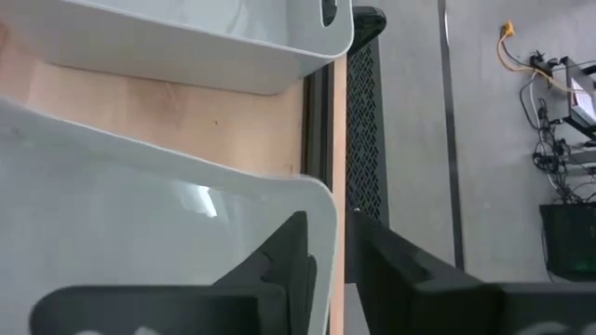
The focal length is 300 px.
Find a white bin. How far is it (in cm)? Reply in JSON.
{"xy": [243, 46], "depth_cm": 16.5}
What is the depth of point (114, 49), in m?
0.166
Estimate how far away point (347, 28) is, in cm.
19.9
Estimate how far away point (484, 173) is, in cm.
186.4
